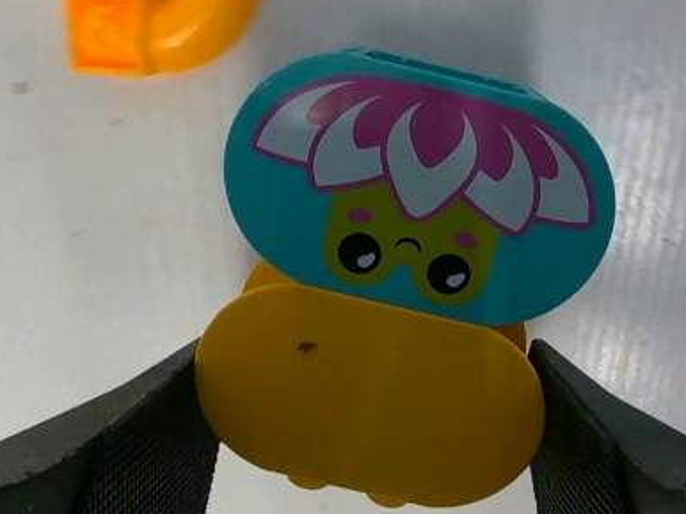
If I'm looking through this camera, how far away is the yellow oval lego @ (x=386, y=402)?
About 123mm

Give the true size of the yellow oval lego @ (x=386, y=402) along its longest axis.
About 62mm

